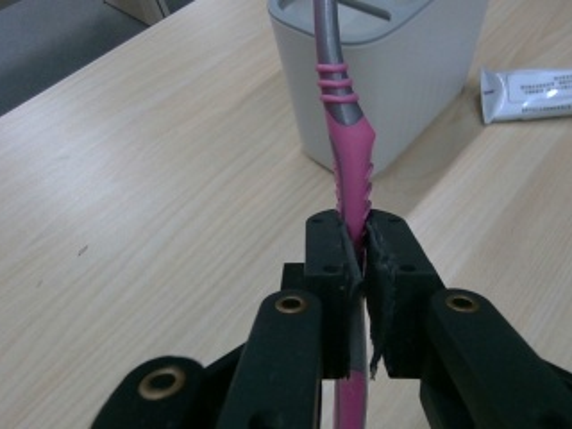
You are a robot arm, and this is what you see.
### I need to know which is nearer the camera, the holder seen at <408, 61> or the toothbrush seen at <349, 149>.
The toothbrush, it seems.

### camera to pixel <311, 161> distance pls
Its depth is about 0.290 meters.

### Camera distance of pixel <385, 310>?
Pixel <385, 310> sits about 0.078 meters away.

### What is the distance between the toothbrush seen at <349, 149> and the holder seen at <408, 61>, measured point to point?
Roughly 0.144 meters in a straight line.

### What's the distance from my viewpoint to pixel <311, 294>?
Close to 0.074 meters.

### Compute the depth of pixel <249, 34> in camera coordinates.
It's about 0.403 meters away.

